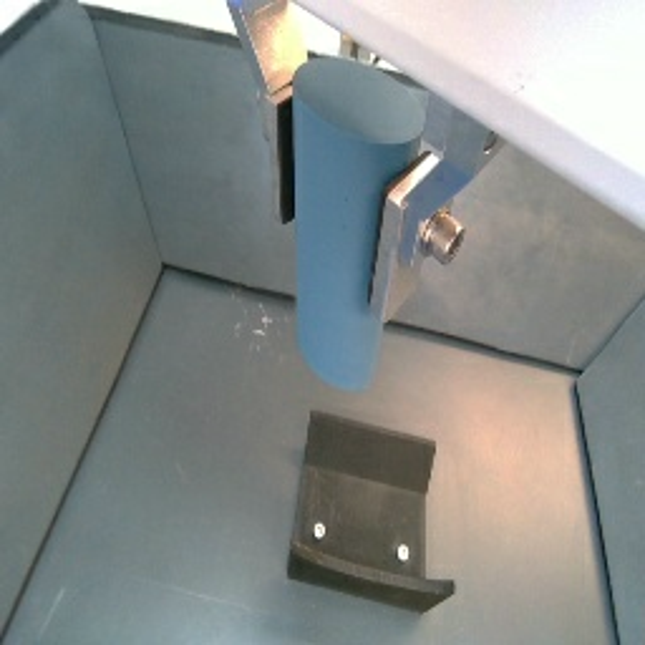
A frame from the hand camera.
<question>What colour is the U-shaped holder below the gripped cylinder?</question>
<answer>The U-shaped holder is a very dark brown, almost black.</answer>
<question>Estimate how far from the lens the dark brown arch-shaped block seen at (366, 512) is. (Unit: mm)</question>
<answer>I'd say 364 mm.</answer>
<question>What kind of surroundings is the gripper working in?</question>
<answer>Inside a grey, flat-walled bin</answer>
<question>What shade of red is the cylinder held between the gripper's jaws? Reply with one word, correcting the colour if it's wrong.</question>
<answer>Blue</answer>
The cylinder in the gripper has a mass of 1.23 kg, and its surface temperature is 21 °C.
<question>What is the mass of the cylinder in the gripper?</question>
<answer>1.23 kg</answer>
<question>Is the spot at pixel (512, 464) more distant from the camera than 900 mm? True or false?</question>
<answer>false</answer>
